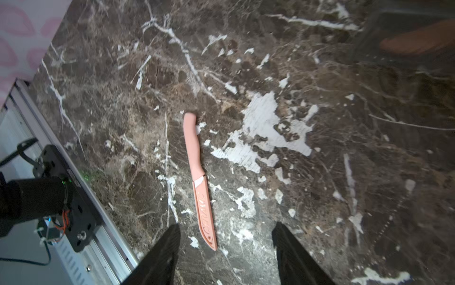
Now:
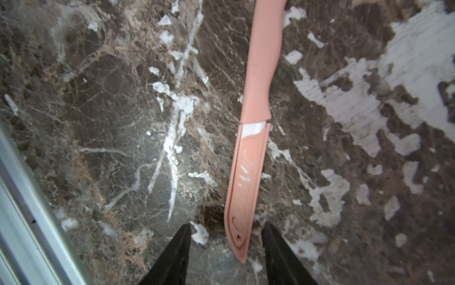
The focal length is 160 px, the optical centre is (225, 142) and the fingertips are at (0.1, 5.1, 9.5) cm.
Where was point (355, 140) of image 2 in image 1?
[247, 168]
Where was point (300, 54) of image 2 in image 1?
[209, 140]
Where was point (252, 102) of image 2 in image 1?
[193, 169]
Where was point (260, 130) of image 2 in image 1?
[202, 180]
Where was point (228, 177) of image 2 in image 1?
[196, 207]
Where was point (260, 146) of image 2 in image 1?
[205, 187]
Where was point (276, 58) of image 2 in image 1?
[198, 146]
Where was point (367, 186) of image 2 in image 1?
[262, 188]
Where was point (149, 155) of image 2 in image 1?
[163, 209]
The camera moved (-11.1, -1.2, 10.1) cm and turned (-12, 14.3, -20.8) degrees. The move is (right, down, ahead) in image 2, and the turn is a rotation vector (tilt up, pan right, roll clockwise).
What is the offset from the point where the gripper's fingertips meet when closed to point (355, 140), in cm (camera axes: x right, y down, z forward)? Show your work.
Match in image 1: (247, 168)
Lens distortion: small
Without the rotation = (247, 168) rotated by (12, -14.3, 20.8) degrees = (203, 134)
Disparity in x = 203 - 355 = -152 px
Pixels from centre = 203 - 225 = -22 px
Depth = (focal length · move right - pixels from centre · move ahead) / disparity = (160 · (-11.1) - (-22) · 10.1) / (-152) = (-1776 - (-222.2)) / (-152) = -1553.8 / (-152) = 10.2 cm
Right of the camera = (x - centre x) · depth / focal length = (355 - 225) · 10.2 / 160 = 8.3 cm
Down from the camera = (y - centre y) · depth / focal length = (140 - 142) · 10.2 / 160 = -0.1 cm
From the fingertips = (right, down, depth) - fingertips = (8.3, -0.1, 10.2) - (0.1, 5.1, 9.5) = (8.2, -5.2, 0.7) cm
Between the fingers? no
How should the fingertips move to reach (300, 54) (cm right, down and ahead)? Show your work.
Match in image 1: (209, 140)
Lens distortion: small
Without the rotation = (209, 140) rotated by (12, -14.3, 20.8) degrees = (175, 92)
Disparity in x = 175 - 300 = -125 px
Pixels from centre = 175 - 225 = -50 px
Depth = (focal length · move right - pixels from centre · move ahead) / disparity = (160 · (-11.1) - (-50) · 10.1) / (-125) = (-1776 - (-505)) / (-125) = -1271 / (-125) = 10.2 cm
Right of the camera ≈ 4.8 cm
Down from the camera ≈ -5.3 cm
From the fingertips = (right, down, depth) - fingertips = (4.8, -5.3, 10.2) - (0.1, 5.1, 9.5) = (4.7, -10.4, 0.7) cm
Between the fingers? no
